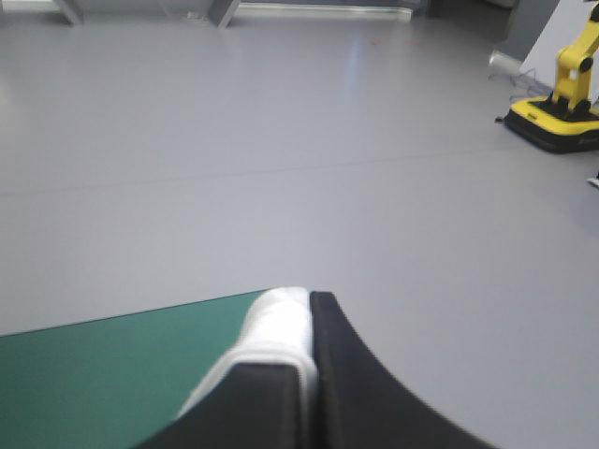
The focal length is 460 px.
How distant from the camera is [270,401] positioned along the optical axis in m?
0.07

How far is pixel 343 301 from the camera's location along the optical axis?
30.7cm

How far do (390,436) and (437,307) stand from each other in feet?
0.87

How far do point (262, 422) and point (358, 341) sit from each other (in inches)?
1.27

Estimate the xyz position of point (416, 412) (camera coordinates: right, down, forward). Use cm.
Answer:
(1.7, 3.1, 6.8)

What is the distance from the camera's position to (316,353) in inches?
3.57

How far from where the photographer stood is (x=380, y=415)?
0.220 ft

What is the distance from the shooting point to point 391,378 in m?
0.08

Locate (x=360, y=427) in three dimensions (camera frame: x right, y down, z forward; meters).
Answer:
(0.009, 0.031, 0.064)

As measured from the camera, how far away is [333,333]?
9.4cm

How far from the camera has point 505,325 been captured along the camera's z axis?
305 mm

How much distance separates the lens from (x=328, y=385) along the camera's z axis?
0.251 ft

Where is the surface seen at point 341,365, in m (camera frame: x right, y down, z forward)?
(0.008, 0.029, 0.083)

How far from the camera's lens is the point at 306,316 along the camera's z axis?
10.2cm
